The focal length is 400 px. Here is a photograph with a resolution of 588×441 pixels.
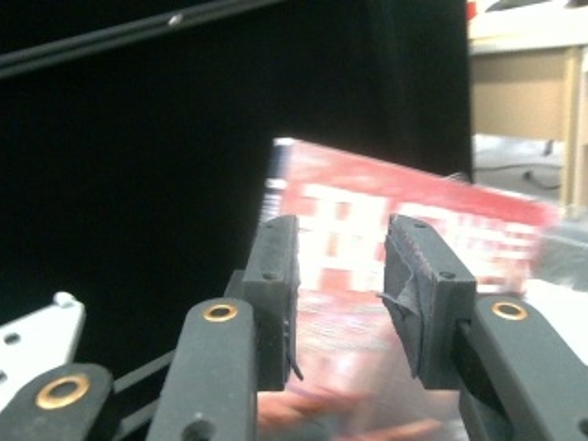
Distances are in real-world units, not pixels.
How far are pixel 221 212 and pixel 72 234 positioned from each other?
409mm

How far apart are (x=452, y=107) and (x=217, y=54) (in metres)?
0.786

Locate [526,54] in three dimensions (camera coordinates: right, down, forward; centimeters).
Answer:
(84.4, -60.5, 141.5)

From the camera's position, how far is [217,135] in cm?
117.9

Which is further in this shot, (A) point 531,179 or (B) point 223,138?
(A) point 531,179

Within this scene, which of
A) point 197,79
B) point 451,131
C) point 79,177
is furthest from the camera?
point 451,131

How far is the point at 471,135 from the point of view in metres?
1.348

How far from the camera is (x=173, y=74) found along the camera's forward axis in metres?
1.070

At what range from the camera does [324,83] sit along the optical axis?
1.323 meters

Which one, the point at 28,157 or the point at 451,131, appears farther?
the point at 451,131

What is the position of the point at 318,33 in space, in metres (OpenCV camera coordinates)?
(0.080, -0.595, 1.269)

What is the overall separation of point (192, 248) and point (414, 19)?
101.4 cm

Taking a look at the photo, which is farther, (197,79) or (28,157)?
(197,79)

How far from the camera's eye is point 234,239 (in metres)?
1.304

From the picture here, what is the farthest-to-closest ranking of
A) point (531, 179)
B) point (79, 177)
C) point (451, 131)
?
point (531, 179) → point (451, 131) → point (79, 177)

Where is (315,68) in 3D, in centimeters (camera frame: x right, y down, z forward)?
(6.9, -49.2, 129.2)

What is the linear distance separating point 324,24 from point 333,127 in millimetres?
327

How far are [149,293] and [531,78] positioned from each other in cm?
152.5

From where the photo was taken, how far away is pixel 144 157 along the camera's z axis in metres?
1.082

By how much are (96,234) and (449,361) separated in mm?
1131

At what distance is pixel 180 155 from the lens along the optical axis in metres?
1.136

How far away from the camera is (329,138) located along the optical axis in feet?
4.567

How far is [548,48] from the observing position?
1.347 metres
